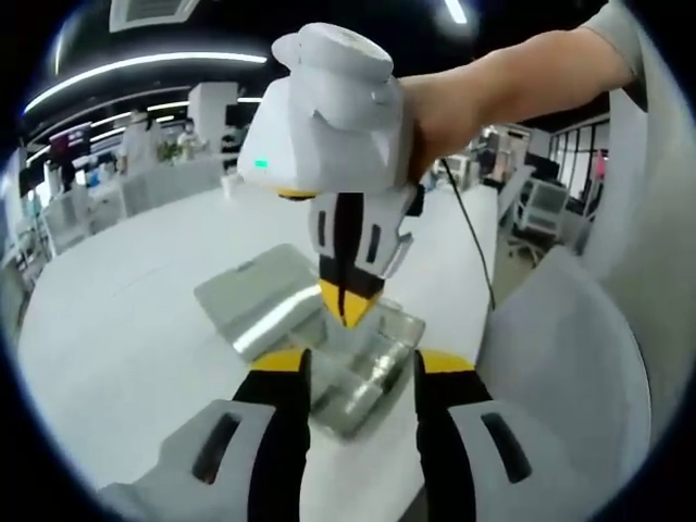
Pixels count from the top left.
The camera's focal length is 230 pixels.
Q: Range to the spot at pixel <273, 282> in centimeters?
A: 29.3cm
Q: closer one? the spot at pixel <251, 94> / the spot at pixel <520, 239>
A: the spot at pixel <520, 239>
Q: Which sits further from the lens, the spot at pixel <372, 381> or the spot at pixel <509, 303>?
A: the spot at pixel <509, 303>
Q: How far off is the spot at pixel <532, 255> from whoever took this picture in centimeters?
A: 220.7cm
